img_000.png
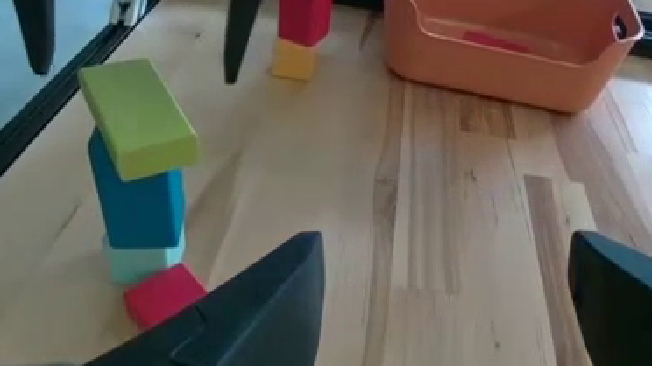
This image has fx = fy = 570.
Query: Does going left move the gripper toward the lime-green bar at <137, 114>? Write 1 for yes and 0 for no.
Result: 1
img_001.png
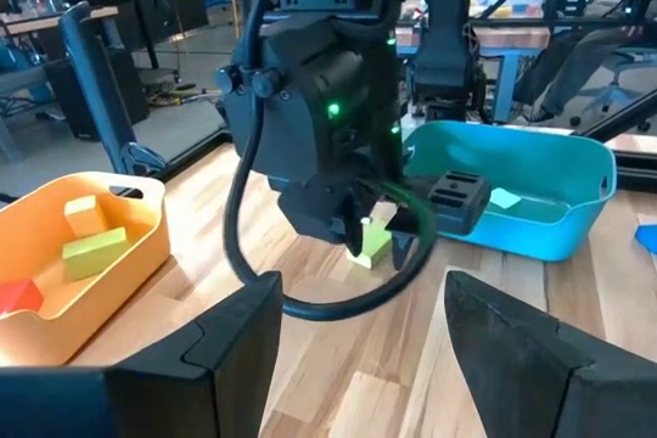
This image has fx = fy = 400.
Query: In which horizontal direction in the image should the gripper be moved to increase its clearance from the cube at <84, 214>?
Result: right
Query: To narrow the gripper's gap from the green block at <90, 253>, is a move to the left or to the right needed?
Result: left
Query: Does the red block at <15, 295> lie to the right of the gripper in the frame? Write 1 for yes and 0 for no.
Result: 0
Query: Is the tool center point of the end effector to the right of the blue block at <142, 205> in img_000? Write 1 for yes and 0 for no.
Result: 1
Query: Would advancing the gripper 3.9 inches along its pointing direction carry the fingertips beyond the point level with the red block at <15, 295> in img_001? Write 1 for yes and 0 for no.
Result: 0
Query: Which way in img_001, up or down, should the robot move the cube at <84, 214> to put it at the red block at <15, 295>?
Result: down
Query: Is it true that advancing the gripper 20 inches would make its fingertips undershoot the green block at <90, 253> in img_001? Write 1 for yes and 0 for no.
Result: 0
